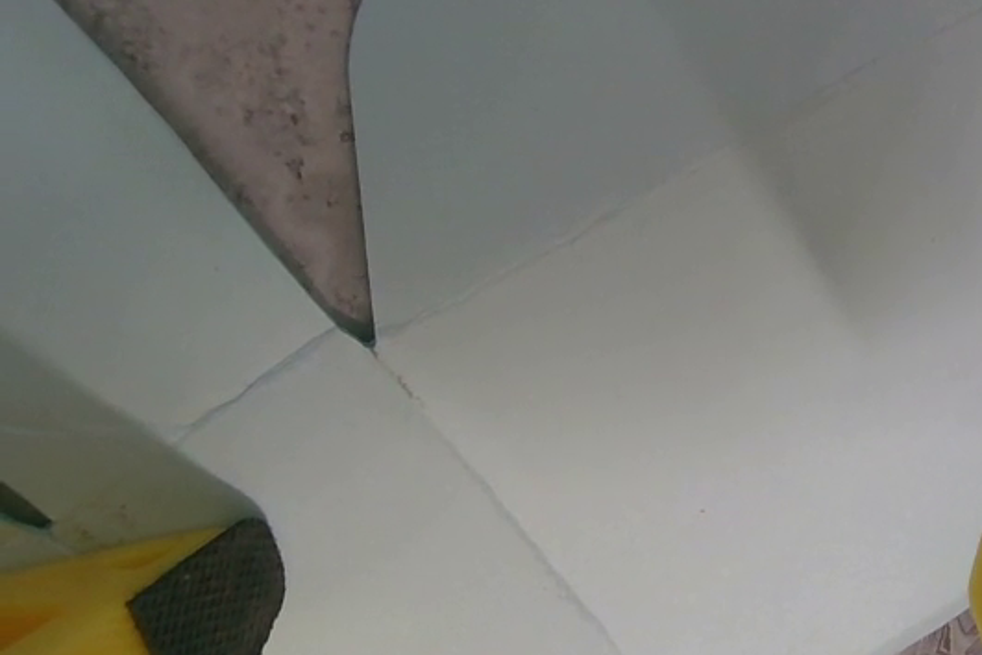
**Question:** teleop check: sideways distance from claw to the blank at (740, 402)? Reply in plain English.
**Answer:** Laterally, the blank at (740, 402) lies away from the gripper tips by 21 mm right.

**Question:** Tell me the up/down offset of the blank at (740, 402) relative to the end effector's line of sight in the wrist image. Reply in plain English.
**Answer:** In the tool frame, the up-or-down offset from the tool line to the blank at (740, 402) is 3 mm up.

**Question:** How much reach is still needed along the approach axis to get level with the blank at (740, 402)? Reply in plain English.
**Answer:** In the gripper's forward direction, the gap from the tips to the blank at (740, 402) measures 32 mm.

